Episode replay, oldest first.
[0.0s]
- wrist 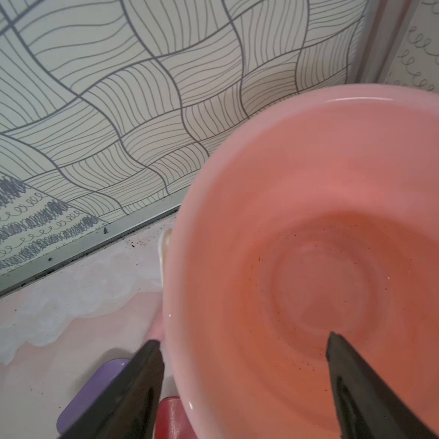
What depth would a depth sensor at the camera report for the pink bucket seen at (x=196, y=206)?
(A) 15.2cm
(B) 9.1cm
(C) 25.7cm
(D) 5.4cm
(A) 15.2cm
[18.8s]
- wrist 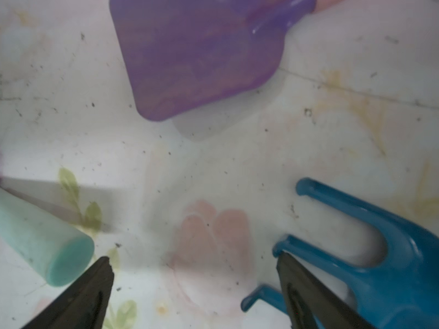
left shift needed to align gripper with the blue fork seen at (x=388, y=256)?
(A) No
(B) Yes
(A) No
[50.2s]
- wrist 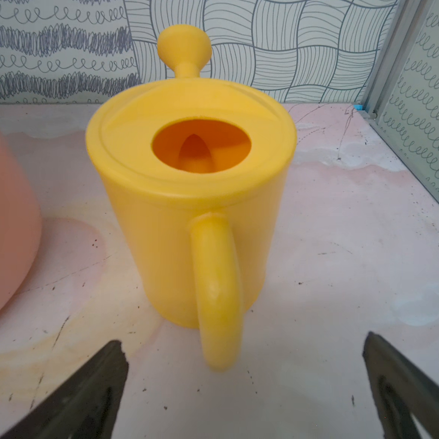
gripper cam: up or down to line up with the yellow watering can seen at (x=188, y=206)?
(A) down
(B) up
(B) up
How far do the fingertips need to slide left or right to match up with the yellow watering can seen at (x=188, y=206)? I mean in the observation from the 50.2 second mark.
2.0cm left
